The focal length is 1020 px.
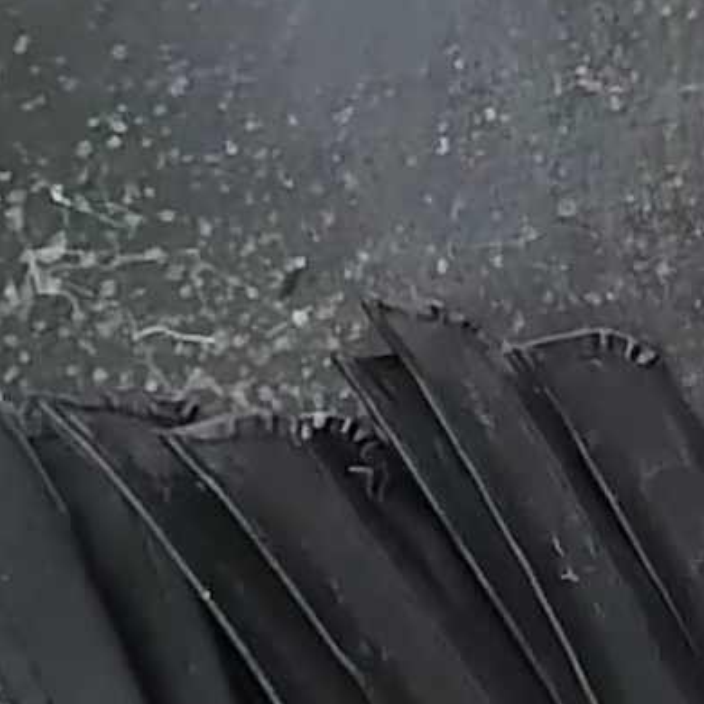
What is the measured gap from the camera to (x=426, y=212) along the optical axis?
223mm

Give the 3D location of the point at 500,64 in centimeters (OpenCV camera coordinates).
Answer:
(3.5, -6.5, 23.6)

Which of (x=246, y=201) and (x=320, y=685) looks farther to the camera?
(x=246, y=201)

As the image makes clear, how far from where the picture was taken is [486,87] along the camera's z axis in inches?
9.21

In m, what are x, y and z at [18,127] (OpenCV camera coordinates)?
(-0.071, -0.049, 0.243)

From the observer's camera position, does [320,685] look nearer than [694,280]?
Yes

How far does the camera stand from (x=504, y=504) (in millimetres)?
184

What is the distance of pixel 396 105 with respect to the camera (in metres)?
0.235

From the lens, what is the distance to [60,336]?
0.723 feet

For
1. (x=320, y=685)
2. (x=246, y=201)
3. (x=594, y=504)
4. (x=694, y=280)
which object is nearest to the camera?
(x=320, y=685)

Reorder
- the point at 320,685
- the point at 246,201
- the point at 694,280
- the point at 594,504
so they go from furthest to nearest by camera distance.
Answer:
the point at 246,201 → the point at 694,280 → the point at 594,504 → the point at 320,685

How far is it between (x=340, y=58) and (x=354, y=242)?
0.157ft

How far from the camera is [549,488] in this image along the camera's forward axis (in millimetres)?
186

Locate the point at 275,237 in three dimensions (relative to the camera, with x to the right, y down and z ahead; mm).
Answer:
(-15, -24, 224)

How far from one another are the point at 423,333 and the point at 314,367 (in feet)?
0.080

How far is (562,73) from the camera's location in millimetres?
233

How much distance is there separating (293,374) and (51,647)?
0.068 m

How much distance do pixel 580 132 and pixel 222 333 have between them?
0.294 feet

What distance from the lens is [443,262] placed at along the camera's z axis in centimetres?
21.7

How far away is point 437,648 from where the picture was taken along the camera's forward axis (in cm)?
17.1

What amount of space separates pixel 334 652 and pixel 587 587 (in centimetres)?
4.7

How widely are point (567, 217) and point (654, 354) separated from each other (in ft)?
0.124
